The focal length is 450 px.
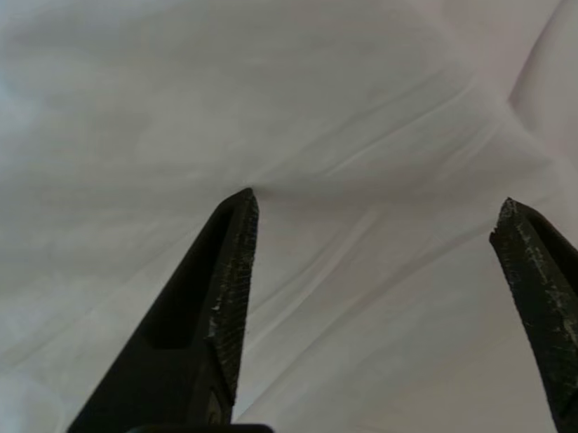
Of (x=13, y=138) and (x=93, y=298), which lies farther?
(x=93, y=298)

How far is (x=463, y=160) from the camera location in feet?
0.37

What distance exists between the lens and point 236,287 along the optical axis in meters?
0.10

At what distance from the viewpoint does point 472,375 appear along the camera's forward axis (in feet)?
0.58

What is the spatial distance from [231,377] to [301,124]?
0.06 metres

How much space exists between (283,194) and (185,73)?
3.8 centimetres

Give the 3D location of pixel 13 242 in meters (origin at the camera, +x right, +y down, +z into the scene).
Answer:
(-0.079, 0.008, 0.140)

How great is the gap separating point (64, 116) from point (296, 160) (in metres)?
0.06

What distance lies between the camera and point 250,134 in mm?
113

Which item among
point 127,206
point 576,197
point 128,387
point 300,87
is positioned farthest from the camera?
point 576,197

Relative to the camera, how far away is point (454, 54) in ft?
0.34

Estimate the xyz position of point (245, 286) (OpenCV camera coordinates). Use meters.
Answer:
(-0.010, 0.017, 0.111)

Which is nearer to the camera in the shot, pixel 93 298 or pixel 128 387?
pixel 128 387

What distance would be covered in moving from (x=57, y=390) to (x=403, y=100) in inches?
6.09

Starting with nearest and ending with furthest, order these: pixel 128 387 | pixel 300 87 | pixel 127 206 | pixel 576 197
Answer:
pixel 128 387
pixel 300 87
pixel 127 206
pixel 576 197

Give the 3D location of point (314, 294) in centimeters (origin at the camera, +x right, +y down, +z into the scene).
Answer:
(0.8, 2.4, 14.0)

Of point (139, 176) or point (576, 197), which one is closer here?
point (139, 176)

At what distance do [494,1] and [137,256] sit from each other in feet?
0.55

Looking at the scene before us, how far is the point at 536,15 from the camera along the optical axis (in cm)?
17.8

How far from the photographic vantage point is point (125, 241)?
142 millimetres

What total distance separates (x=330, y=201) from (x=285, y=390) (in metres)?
0.07

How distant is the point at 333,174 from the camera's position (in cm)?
11.4

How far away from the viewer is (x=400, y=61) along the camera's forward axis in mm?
102
